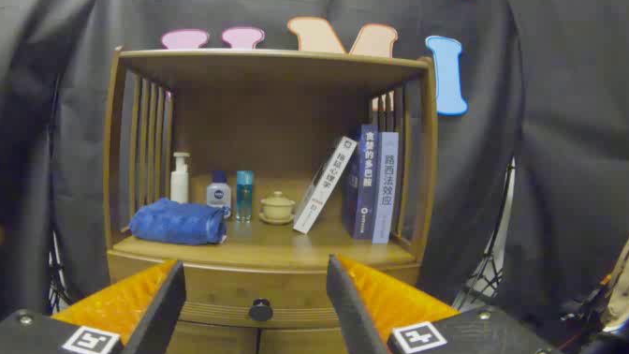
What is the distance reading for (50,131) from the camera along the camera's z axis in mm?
622

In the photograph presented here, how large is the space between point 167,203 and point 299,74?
41.8 centimetres

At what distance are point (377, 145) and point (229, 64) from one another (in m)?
0.344

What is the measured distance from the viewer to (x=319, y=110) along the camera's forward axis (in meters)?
0.825

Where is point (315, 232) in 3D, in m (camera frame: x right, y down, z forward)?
(0.006, 0.144, 0.685)

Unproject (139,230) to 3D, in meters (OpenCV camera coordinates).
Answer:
(-0.315, 0.124, 0.495)

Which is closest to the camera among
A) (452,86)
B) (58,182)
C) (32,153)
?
(32,153)

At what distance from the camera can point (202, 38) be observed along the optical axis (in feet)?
2.534

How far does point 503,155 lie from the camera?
105.1cm

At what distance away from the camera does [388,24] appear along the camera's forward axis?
0.883 metres

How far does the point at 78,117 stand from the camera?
68.0 centimetres

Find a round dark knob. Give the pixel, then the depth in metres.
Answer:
[261,309], 0.436 metres

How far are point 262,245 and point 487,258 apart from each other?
116.1cm

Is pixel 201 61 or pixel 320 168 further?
pixel 320 168

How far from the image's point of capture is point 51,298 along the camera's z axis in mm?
645

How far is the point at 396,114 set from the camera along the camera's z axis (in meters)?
0.643

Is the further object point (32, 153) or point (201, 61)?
point (32, 153)

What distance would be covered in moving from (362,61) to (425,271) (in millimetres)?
940
